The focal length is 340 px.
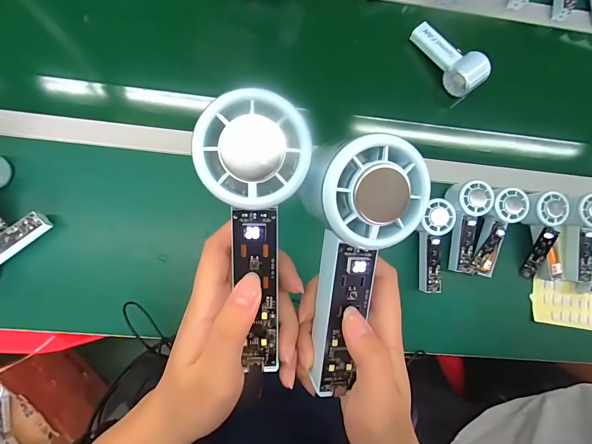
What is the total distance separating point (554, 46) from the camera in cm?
91.9

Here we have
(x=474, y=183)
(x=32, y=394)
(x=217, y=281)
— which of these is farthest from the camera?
(x=32, y=394)

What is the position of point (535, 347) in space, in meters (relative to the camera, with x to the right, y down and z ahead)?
(0.425, 0.224, 0.596)

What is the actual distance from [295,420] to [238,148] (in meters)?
0.212

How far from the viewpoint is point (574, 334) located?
0.595m

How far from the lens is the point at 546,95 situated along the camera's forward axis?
3.277 feet

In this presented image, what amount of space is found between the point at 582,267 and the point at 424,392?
0.372 metres

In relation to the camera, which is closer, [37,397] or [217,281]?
[217,281]

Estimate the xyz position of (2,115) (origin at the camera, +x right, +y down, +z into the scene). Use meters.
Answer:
(-0.477, -0.173, 0.545)

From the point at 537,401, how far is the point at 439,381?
0.678 ft

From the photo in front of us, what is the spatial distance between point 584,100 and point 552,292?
668 mm

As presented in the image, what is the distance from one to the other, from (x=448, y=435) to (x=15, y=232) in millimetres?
748

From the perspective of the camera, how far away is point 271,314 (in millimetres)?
190

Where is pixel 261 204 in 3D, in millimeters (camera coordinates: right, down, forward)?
(-18, -9, 170)

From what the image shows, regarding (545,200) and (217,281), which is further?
(545,200)

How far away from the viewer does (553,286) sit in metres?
0.589

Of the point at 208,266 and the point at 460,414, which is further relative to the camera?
the point at 460,414

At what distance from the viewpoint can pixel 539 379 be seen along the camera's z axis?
611 mm

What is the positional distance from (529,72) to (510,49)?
0.094 metres

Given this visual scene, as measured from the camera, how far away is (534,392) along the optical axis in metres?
0.598

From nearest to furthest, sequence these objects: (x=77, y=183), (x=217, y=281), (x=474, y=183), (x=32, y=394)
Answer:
(x=217, y=281) → (x=474, y=183) → (x=77, y=183) → (x=32, y=394)

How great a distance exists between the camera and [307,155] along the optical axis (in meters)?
0.169

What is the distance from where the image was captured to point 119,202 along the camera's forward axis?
63.8 centimetres
